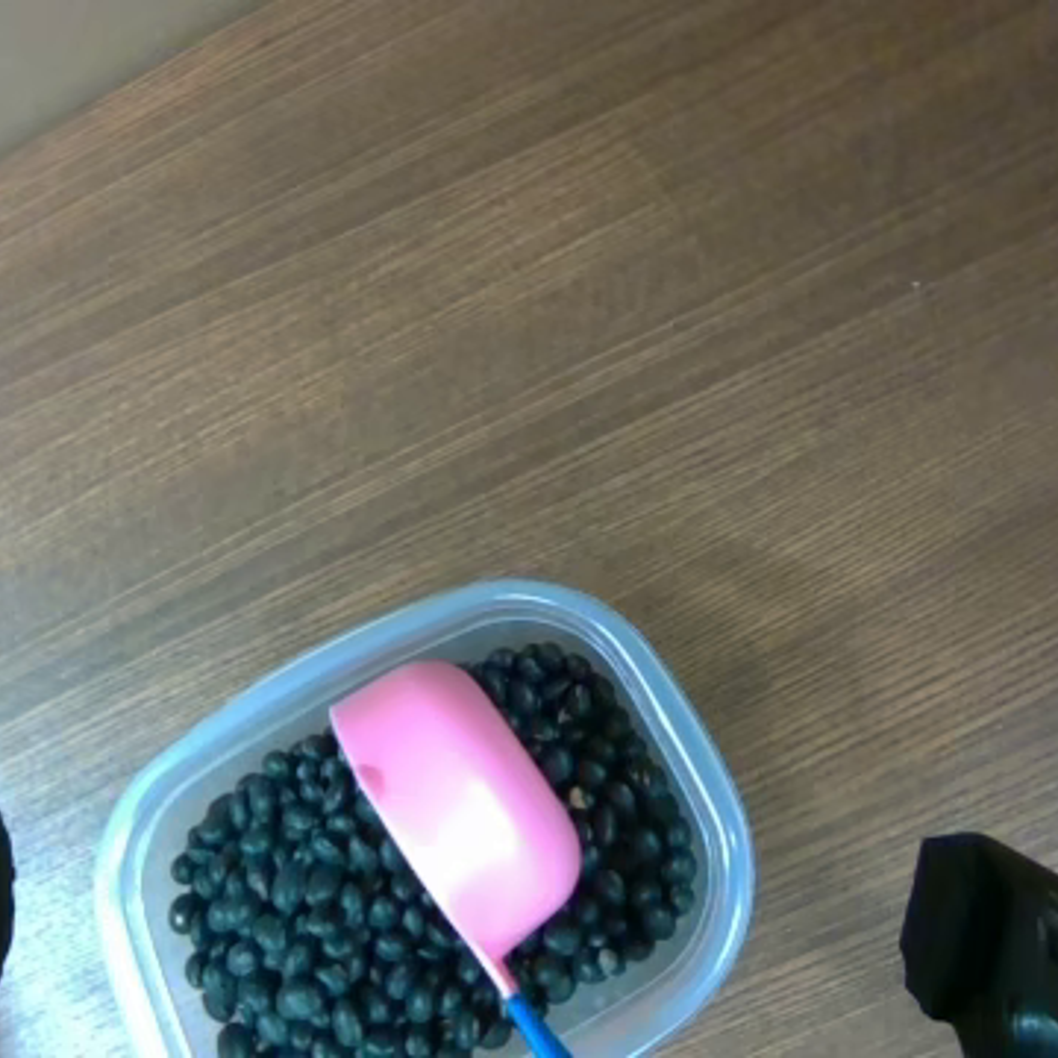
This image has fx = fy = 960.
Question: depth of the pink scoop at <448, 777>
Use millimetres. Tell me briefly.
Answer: The z-distance from the camera to the pink scoop at <448, 777> is 217 millimetres.

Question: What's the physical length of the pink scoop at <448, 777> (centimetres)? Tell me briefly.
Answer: The estimated length of the pink scoop at <448, 777> is 7.0 centimetres.

